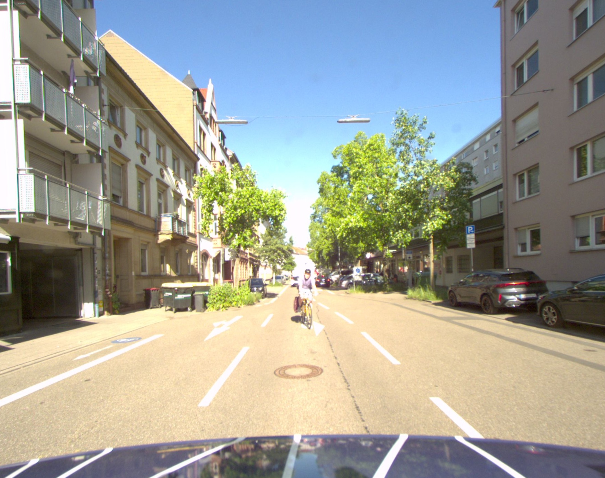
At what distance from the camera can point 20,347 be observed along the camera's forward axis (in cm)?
768

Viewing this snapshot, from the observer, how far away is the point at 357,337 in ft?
26.2

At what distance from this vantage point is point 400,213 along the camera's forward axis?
61.3ft

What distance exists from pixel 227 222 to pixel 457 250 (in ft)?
63.0

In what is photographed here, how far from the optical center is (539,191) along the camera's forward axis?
15253mm

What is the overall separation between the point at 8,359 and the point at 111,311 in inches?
246

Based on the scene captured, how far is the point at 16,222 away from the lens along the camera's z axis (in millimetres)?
8066

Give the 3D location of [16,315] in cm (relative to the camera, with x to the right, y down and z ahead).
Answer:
(-812, 218, 859)

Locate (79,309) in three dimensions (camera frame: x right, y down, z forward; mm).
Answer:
(-8699, 2780, 11872)

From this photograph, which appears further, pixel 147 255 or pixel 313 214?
pixel 313 214

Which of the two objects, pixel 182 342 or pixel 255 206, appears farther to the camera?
pixel 255 206

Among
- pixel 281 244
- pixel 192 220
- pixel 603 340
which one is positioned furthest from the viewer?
pixel 281 244

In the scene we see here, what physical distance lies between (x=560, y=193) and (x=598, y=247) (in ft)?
8.97

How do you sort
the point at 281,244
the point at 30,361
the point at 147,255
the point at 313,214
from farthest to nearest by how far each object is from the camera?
the point at 313,214
the point at 281,244
the point at 147,255
the point at 30,361

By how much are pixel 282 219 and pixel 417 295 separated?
891 cm

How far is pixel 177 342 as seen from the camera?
8120 millimetres

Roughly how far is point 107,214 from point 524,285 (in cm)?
1453

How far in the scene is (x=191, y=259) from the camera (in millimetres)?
23897

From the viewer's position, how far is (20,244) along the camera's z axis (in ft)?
31.1

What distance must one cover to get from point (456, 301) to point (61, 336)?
14.6m

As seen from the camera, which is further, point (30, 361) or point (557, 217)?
point (557, 217)

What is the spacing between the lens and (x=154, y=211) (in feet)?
59.0

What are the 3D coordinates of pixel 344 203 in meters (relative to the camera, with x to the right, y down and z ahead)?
(4.89, -4.03, 38.07)
